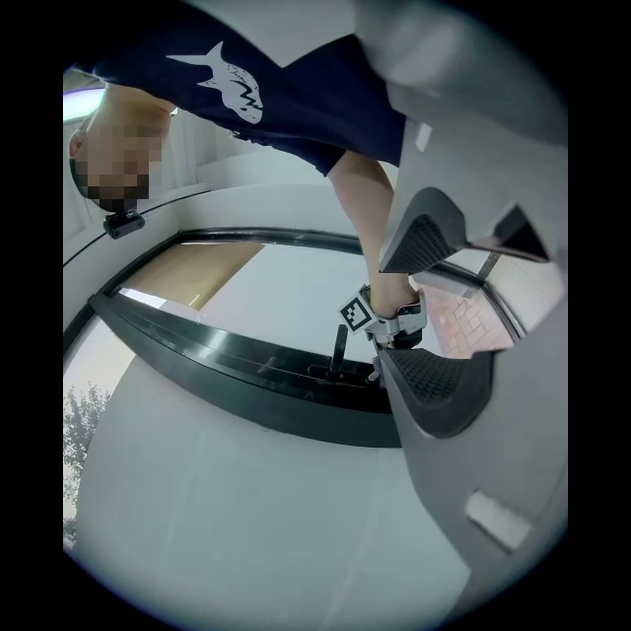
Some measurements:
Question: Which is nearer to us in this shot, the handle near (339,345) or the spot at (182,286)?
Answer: the handle near (339,345)

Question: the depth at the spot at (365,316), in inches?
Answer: 10.9 inches

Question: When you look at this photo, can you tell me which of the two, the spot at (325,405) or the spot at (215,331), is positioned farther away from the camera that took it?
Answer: the spot at (215,331)

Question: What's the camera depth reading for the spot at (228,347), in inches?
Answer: 13.1 inches

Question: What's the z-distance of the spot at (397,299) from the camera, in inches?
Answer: 9.7 inches

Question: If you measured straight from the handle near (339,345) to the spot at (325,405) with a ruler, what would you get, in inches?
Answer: 5.0 inches

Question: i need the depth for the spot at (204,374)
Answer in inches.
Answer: 9.9 inches

